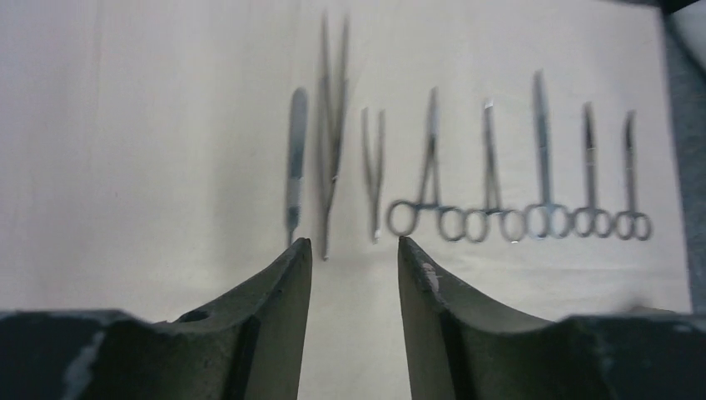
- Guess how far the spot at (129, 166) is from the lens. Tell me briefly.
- Depth: 8.7 in.
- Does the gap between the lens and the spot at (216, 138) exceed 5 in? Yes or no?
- Yes
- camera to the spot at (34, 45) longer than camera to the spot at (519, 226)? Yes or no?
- No
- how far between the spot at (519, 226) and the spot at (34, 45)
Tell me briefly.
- 14.5 in or so.
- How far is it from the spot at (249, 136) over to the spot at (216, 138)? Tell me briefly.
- 0.9 in
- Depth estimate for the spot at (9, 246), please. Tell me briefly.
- Close to 7.8 in.
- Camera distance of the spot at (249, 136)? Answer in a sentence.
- The camera is 9.7 in from the spot at (249, 136).
